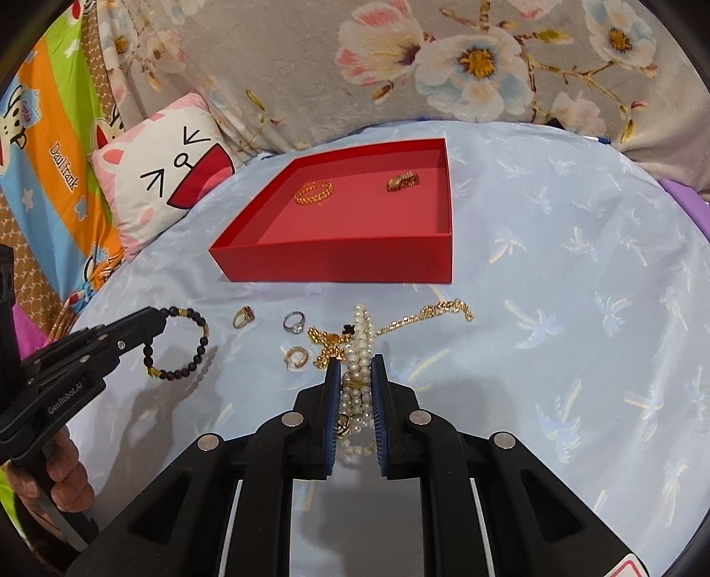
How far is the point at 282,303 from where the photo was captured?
0.813 feet

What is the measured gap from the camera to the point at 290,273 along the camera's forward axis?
254 millimetres

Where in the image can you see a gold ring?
(244, 316)

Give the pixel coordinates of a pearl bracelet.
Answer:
(360,342)

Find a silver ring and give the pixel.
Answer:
(293, 322)

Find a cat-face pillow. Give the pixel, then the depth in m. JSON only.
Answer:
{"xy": [164, 178], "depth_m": 0.457}

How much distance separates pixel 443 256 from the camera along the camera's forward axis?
0.642ft

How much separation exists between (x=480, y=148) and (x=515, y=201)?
13.7 cm

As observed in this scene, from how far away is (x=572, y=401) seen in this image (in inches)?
4.92

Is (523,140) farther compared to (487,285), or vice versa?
(523,140)

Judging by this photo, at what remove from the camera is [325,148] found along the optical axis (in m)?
0.511

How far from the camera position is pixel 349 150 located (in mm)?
372

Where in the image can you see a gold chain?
(421, 315)

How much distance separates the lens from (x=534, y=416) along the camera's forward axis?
129 mm

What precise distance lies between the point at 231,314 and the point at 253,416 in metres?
0.117

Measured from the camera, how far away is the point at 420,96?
41.9 cm

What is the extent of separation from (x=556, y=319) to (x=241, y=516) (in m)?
0.216

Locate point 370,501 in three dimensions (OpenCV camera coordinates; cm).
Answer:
(0.8, 11.4, 12.3)

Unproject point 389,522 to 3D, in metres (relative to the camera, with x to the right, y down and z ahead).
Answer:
(0.018, 0.122, 0.112)

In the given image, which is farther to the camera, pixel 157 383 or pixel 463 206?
pixel 463 206

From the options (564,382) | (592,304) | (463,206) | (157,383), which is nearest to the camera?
(564,382)

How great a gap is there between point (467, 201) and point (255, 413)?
30.2cm
